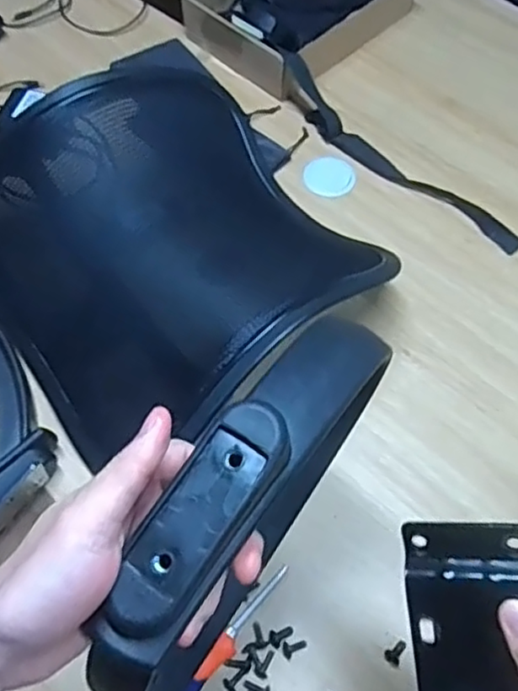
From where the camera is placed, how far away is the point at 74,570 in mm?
267

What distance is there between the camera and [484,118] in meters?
0.904

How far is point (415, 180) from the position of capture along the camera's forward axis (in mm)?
848

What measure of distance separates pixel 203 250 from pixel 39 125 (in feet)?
0.748

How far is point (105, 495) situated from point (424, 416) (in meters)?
0.481

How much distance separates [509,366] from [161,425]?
1.788 feet

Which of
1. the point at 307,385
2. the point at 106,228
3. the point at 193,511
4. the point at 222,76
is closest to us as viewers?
the point at 193,511

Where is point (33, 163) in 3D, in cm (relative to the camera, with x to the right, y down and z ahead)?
(-25.7, -20.9, 74.7)

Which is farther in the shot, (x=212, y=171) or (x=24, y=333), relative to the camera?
(x=212, y=171)

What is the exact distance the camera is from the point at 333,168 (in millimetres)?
858

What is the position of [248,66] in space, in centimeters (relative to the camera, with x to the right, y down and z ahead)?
(-1.5, -39.7, 91.3)

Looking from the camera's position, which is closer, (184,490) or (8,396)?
(184,490)

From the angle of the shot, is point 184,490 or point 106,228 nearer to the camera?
point 184,490

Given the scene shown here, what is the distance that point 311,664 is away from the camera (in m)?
0.576

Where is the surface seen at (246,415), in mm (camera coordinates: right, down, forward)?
(-6, 32, 301)

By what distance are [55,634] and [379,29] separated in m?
0.980

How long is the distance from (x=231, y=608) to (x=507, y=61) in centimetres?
87.0

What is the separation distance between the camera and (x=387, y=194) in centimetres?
83.9

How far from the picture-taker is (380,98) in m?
0.920

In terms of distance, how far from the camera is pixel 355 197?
83.9 centimetres

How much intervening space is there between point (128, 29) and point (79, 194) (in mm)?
396

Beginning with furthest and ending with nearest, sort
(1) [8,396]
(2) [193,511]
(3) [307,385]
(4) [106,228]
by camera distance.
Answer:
(4) [106,228]
(1) [8,396]
(3) [307,385]
(2) [193,511]

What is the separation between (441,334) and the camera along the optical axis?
0.744 m
